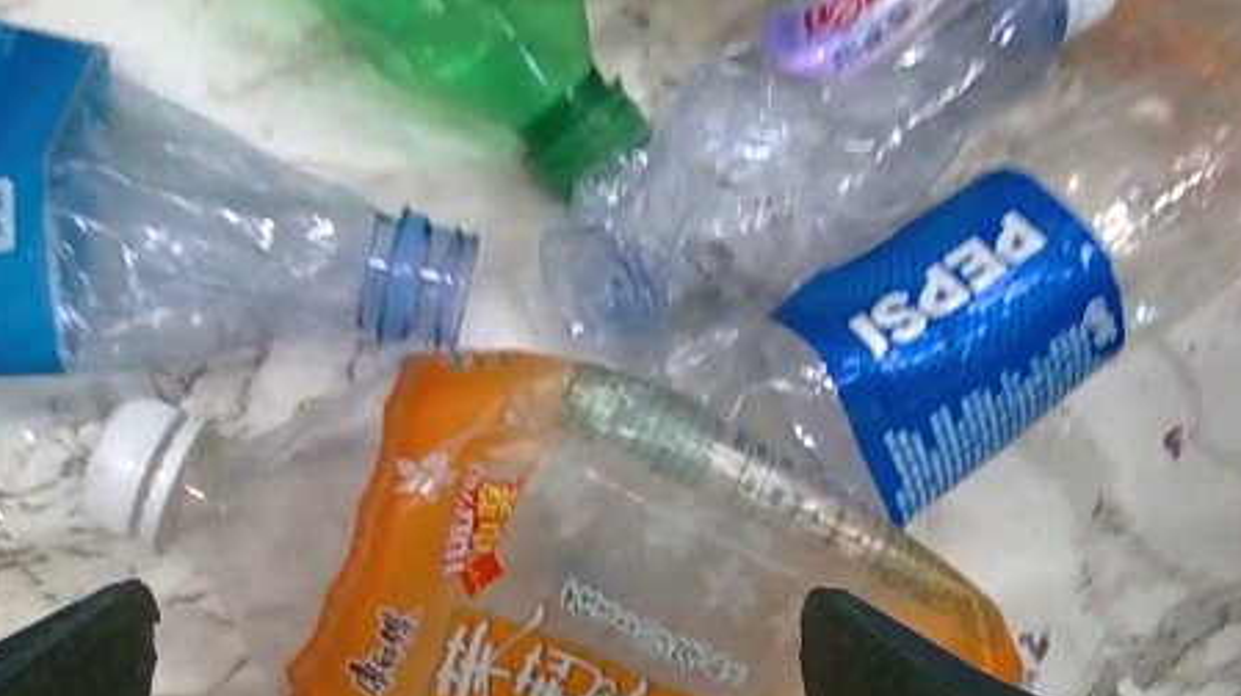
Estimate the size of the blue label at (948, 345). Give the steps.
Real size ≈ 7.6 cm
Edge pixels: (845, 409), (1102, 252)
Size in the image = √((1102 − 845)² + (409 − 252)²) = 301 px
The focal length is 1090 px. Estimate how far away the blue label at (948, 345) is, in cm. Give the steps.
Depth = focal length × real size / size in the image = 1090 × 7.6 / 301 = 27.5 cm
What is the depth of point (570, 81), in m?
0.263
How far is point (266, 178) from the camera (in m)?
0.251
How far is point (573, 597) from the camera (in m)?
0.221
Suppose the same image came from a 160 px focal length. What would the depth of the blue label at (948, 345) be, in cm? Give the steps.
Depth = focal length × real size / size in the image = 160 × 7.6 / 301 = 4.0 cm
